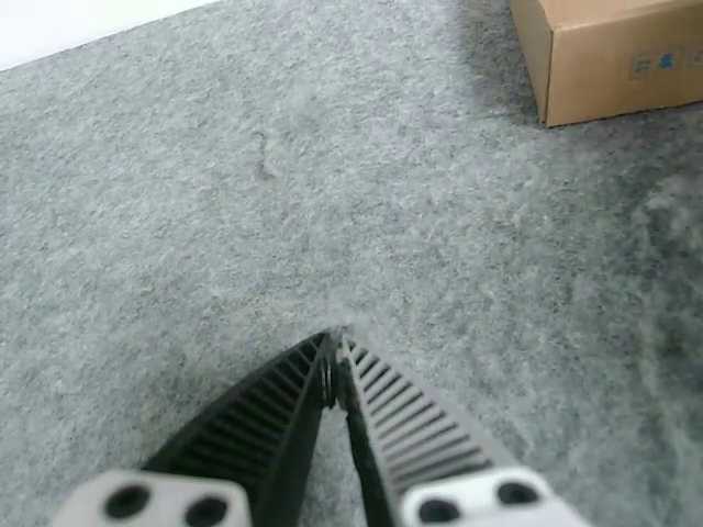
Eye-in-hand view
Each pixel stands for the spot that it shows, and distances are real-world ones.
distance between the spot at (618, 282) and the spot at (13, 432): 26.7 centimeters
distance between the spot at (382, 36) and the spot at (230, 276): 18.7 centimeters
distance between the spot at (96, 403) and the spot at (76, 355): 3.2 centimeters
depth diff the spot at (382, 36) - the spot at (230, 276): 7.6 centimeters
camera range to the spot at (13, 432): 22.5 centimeters
